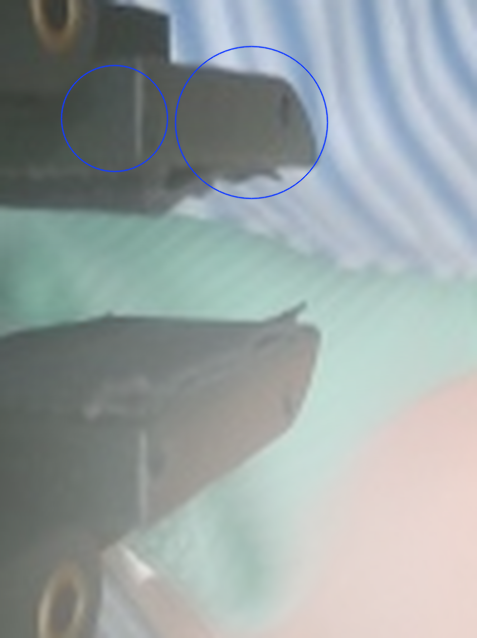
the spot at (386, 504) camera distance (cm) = 21.0
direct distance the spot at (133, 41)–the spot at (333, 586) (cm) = 14.5
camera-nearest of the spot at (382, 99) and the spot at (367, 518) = spot at (382, 99)
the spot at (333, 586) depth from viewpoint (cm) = 20.8
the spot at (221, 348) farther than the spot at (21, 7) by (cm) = 2.6
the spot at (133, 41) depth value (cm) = 8.4
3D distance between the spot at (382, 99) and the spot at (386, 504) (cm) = 8.3
